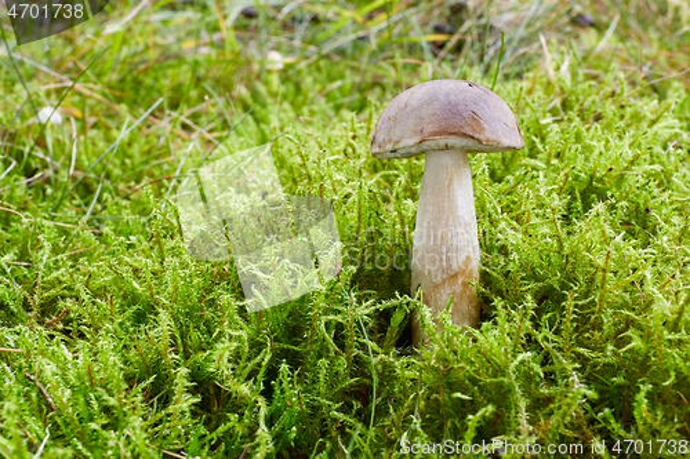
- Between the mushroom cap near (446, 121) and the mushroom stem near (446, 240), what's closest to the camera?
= mushroom cap
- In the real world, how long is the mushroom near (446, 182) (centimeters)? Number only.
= 12.2
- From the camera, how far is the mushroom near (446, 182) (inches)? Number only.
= 10.4
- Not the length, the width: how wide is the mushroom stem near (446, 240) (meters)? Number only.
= 0.031
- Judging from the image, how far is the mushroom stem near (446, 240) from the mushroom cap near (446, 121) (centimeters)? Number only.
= 6.4
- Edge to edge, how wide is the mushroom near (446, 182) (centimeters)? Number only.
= 6.7
